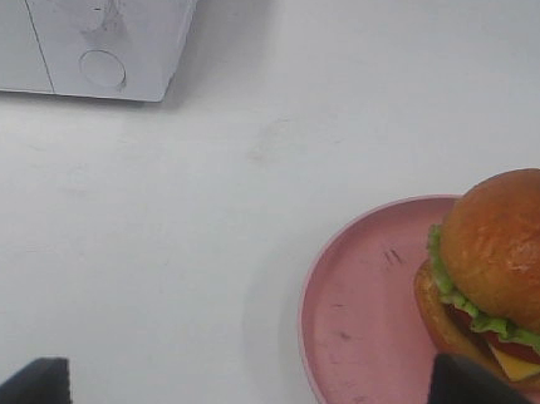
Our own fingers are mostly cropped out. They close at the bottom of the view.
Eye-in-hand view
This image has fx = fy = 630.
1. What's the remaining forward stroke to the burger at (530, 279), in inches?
6.3
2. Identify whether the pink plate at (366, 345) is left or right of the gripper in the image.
right
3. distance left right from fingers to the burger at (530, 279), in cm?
right by 13.3
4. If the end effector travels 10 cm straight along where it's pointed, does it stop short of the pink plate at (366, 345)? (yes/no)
Yes.
